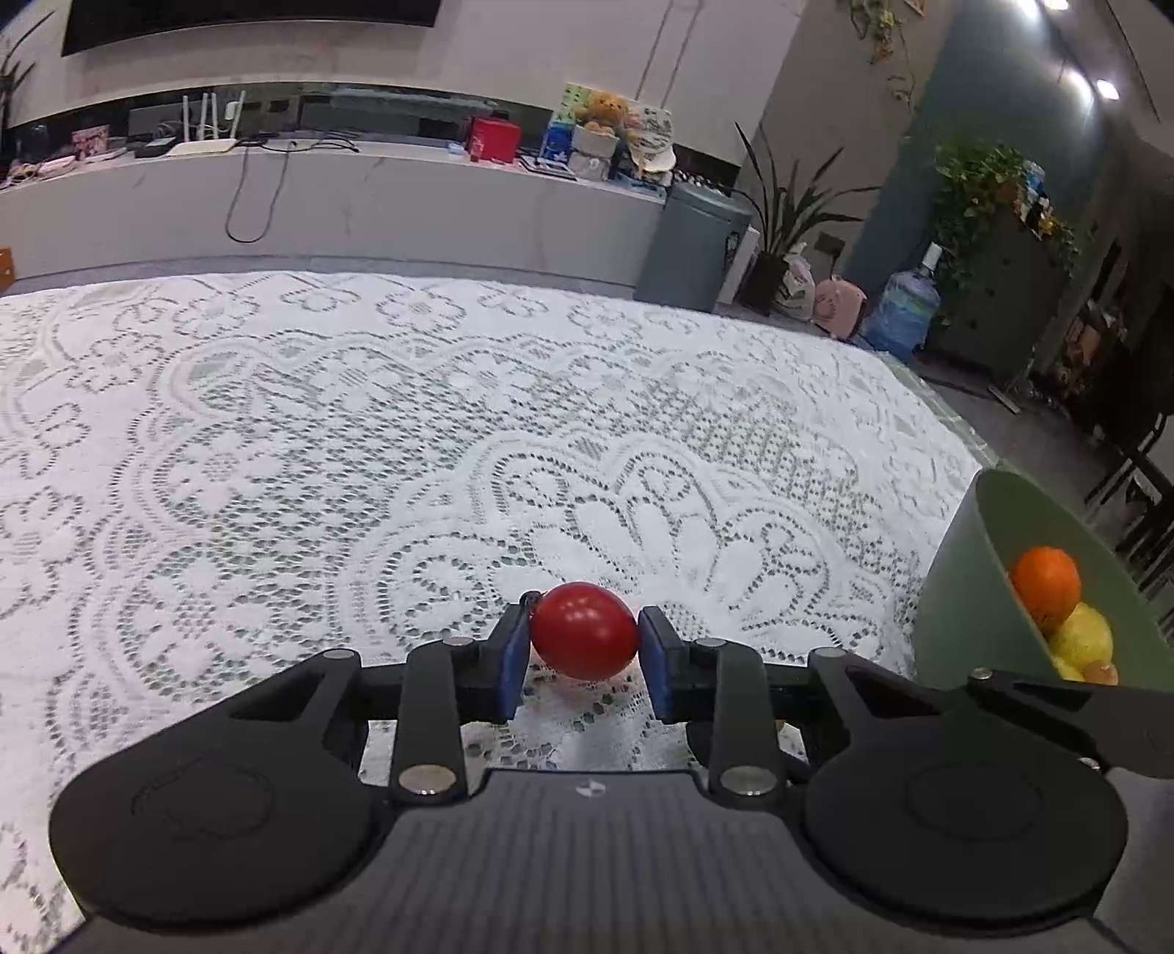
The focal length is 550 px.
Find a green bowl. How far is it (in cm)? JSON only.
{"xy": [972, 621], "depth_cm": 16.9}
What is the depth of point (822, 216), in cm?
165.5
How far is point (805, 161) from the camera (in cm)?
176.8
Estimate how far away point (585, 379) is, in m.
0.332
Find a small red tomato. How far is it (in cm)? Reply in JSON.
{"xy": [580, 627], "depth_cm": 14.2}
